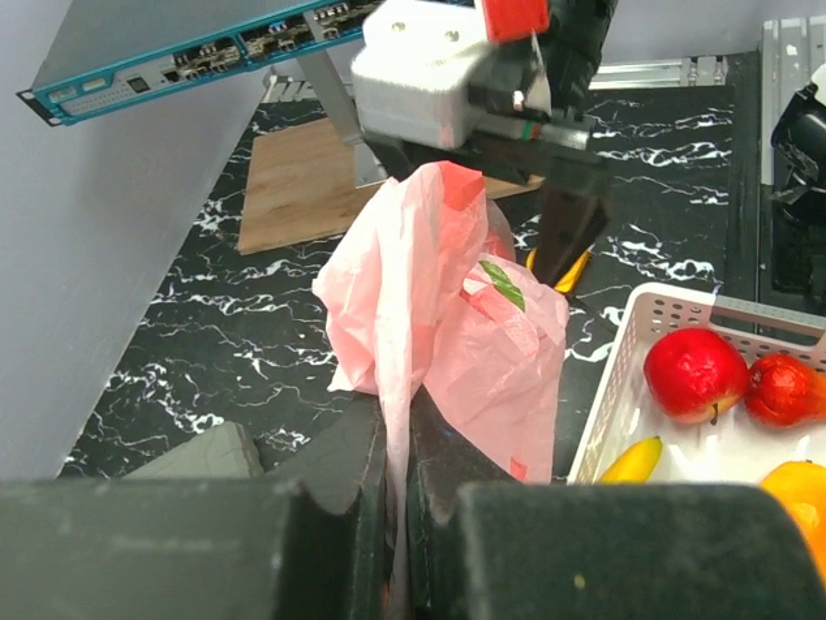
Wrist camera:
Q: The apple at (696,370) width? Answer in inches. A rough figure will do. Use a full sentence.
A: Width-wise, the apple at (696,370) comes in at 3 in.
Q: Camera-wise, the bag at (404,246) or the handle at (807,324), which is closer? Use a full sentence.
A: Of the two, the bag at (404,246) and the handle at (807,324), the one nearest the camera is the bag.
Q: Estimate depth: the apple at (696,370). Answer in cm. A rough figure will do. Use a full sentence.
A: The depth of the apple at (696,370) is 45 cm.
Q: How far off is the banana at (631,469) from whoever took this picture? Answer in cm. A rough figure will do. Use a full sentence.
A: From the viewpoint of this photo, the banana at (631,469) is 47 cm away.
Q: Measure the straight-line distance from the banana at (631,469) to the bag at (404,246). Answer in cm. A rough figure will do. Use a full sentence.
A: Measured point to point, the banana at (631,469) and the bag at (404,246) are 44 cm apart.
